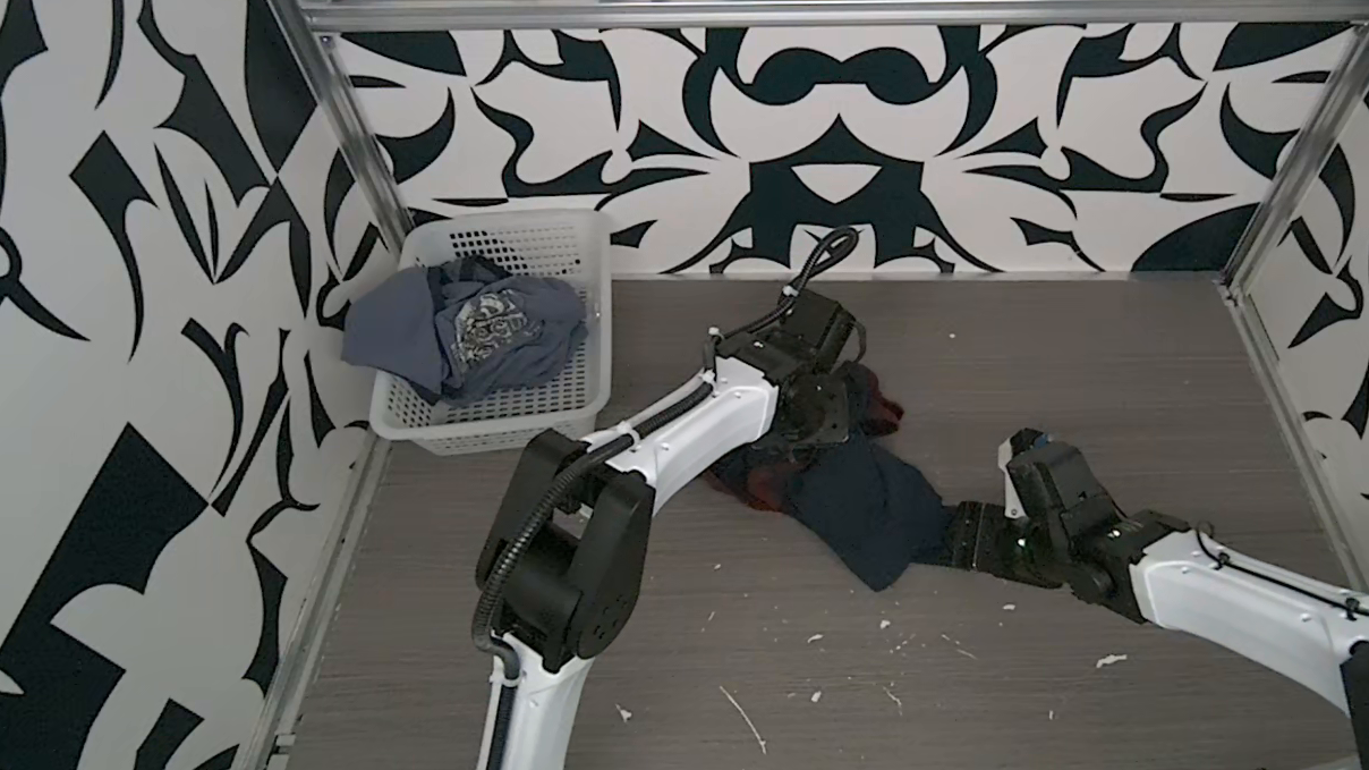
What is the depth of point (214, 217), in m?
0.84
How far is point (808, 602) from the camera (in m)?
0.93
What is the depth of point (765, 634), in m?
0.91
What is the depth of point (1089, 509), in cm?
71.1
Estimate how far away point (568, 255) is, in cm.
120.5
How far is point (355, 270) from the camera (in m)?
1.11
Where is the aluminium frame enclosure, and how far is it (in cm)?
(312, 10), 94.1 cm
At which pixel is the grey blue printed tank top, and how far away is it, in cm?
(472, 330), 107.1 cm
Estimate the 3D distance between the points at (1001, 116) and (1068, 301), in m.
0.31
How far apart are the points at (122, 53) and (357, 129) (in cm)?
34.0
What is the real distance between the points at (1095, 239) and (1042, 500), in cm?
63.3
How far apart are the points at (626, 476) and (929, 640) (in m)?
0.48
